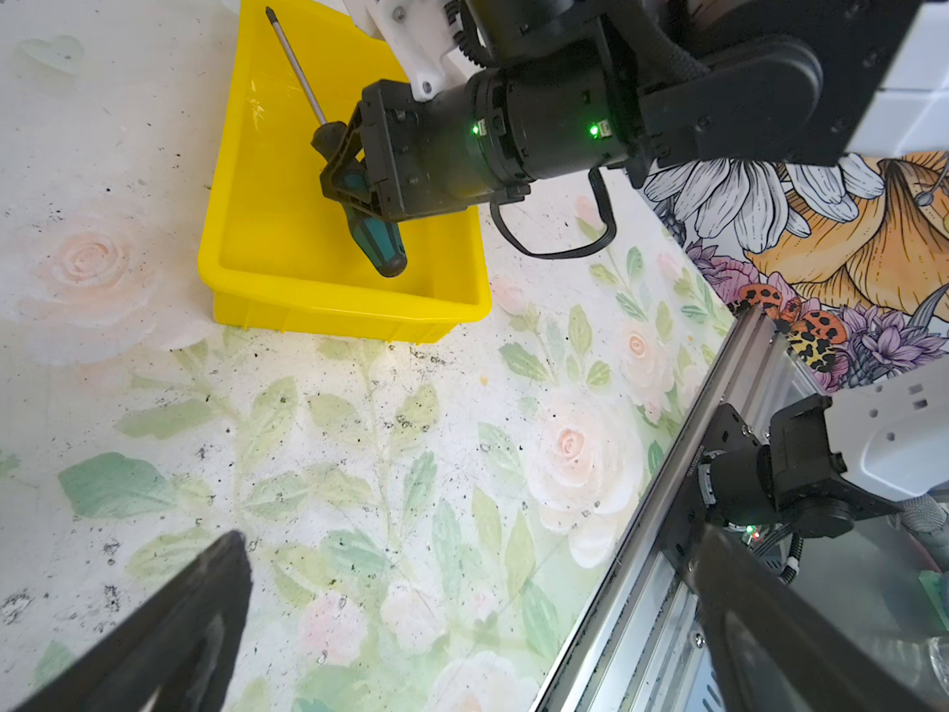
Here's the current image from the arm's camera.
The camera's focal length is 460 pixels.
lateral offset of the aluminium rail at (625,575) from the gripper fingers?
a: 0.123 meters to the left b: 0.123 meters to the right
b
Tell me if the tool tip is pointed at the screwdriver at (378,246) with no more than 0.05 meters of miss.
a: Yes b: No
b
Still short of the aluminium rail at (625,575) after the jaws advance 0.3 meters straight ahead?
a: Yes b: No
b
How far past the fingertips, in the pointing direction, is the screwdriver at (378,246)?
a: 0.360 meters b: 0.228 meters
b
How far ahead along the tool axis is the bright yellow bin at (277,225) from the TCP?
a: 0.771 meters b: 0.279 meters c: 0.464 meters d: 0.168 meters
b
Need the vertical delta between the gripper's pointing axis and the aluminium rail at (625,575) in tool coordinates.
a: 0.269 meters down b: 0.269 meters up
a
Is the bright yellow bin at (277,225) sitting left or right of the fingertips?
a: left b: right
a
